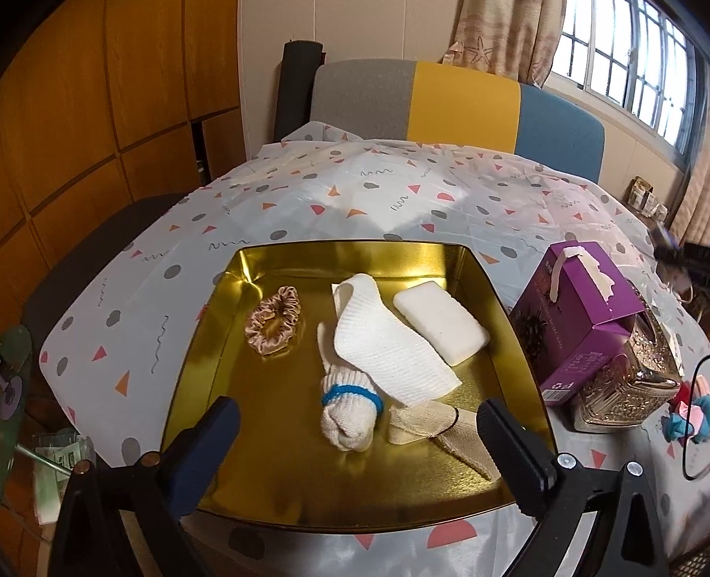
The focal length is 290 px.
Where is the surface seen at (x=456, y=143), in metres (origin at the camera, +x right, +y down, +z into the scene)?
(0.352, -0.519, 0.865)

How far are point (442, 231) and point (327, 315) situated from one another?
0.264m

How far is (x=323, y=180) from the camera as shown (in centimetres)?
55.3

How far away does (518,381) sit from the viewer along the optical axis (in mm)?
206

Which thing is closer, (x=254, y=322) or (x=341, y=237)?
(x=254, y=322)

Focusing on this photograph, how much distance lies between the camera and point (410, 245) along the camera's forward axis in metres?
0.330

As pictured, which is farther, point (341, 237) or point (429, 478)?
point (341, 237)

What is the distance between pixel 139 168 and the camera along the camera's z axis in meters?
0.746

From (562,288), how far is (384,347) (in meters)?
0.168

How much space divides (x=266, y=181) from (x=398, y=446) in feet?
1.977

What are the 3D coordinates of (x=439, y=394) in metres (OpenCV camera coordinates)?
(0.071, 0.087, 0.217)

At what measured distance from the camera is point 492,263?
399 mm

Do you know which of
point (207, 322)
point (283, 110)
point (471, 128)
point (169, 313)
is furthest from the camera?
point (283, 110)

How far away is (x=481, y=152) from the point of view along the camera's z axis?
2.709 ft

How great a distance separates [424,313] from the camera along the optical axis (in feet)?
0.927

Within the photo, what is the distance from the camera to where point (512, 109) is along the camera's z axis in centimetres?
74.2

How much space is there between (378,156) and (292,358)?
1.754 feet

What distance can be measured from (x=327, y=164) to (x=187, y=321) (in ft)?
1.558

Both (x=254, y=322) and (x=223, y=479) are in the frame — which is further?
(x=254, y=322)

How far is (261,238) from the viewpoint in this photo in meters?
0.435

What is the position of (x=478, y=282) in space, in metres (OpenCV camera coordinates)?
(0.136, -0.009, 0.295)

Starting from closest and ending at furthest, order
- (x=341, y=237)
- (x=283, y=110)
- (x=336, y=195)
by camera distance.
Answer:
1. (x=341, y=237)
2. (x=336, y=195)
3. (x=283, y=110)

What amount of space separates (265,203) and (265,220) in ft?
0.192
